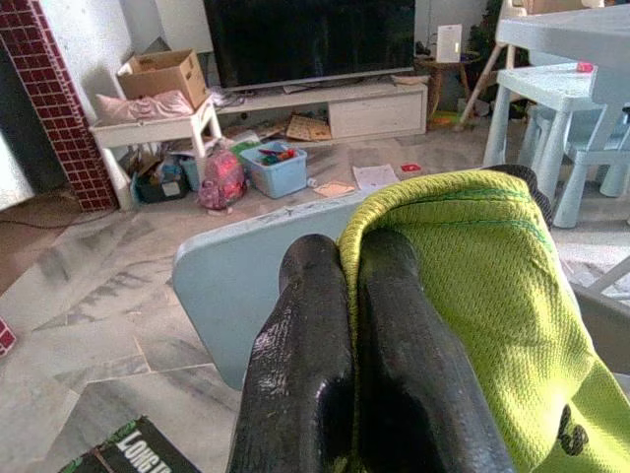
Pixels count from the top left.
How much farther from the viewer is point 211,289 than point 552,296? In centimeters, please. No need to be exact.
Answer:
29 cm
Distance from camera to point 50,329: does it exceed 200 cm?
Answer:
no
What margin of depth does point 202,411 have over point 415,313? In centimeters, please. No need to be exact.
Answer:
89 cm
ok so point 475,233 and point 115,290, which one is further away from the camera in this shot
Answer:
point 115,290
